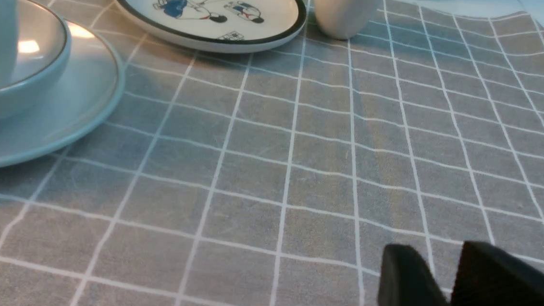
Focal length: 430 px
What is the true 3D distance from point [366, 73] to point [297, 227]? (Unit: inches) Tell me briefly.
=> ~8.6in
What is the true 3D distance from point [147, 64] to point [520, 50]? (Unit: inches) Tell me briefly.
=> ~17.5in
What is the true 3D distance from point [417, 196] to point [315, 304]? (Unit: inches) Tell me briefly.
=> ~5.0in
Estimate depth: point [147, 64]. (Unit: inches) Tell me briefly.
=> Approximately 14.7in.
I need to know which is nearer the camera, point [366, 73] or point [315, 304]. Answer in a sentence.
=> The closer one is point [315, 304].
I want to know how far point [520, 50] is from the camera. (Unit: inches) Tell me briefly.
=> Close to 21.1in.
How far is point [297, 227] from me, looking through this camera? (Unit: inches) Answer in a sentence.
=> The depth is 10.8in.
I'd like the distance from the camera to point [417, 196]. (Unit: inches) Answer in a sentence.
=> It's about 12.5in away.
